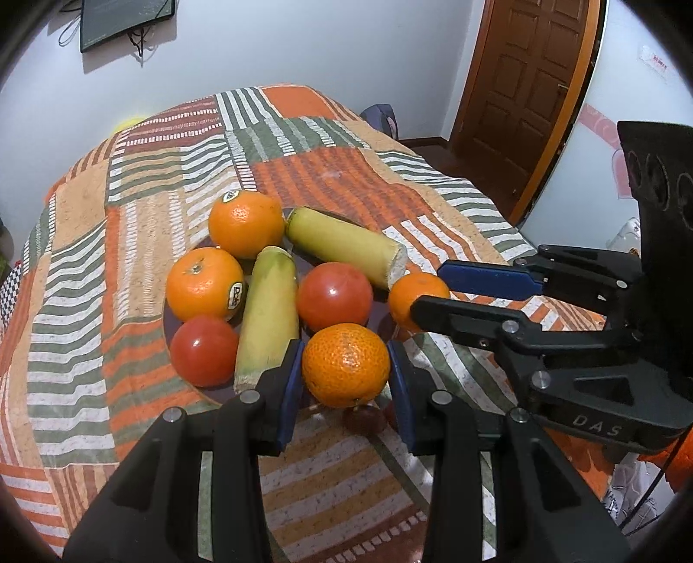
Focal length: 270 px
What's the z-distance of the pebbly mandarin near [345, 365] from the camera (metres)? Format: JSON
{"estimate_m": 0.095}
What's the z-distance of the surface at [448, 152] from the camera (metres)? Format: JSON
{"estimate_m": 1.889}
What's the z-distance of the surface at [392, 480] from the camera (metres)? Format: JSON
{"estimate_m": 0.127}
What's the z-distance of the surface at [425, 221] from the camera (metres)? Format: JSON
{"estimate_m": 0.278}
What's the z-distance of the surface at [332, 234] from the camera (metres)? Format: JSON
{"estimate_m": 0.200}
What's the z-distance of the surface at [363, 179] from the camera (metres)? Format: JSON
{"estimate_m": 0.336}
